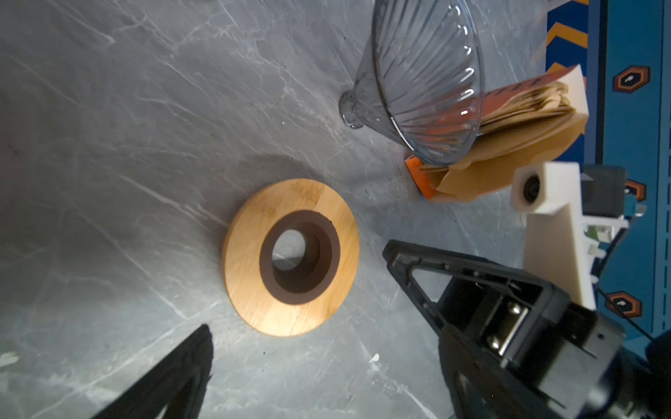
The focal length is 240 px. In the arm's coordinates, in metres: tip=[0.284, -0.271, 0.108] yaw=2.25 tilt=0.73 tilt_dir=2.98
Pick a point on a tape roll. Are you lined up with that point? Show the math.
Tape roll: at (283, 301)
Spot straight below the gripper: (267, 291)
Offset right in the image ~ 0.011 m
Offset up in the image ~ -0.009 m
Image right, in the arm's axes = (cos(yaw), sin(yaw)) = (cos(2.25), sin(2.25)) = (-0.628, 0.778)
Image up, in the arm's axes = (-sin(yaw), cos(yaw)) = (-0.778, -0.628)
Move = offset right * image right + offset up * image up = 0.011 * (-0.628, 0.778) + (-0.009) * (-0.778, -0.628) = (0.000, 0.014) m
Goal = tip + move = (0.284, -0.271) + (0.000, 0.014) = (0.284, -0.257) m
Distance to move = sqrt(0.000**2 + 0.014**2) = 0.014 m
Lined up (within 0.02 m)? 0.014 < 0.02, so yes
